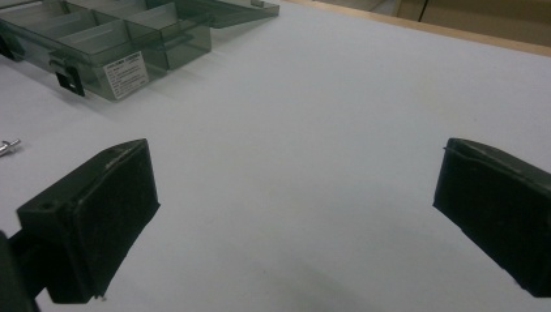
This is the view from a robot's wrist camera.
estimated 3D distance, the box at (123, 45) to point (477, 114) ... 29.1 centimeters
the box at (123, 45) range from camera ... 21.9 centimeters
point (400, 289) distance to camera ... 13.2 centimeters
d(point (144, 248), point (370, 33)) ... 35.0 centimeters
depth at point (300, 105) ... 24.0 centimeters
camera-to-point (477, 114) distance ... 23.4 centimeters
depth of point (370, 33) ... 35.9 centimeters
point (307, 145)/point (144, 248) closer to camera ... point (144, 248)
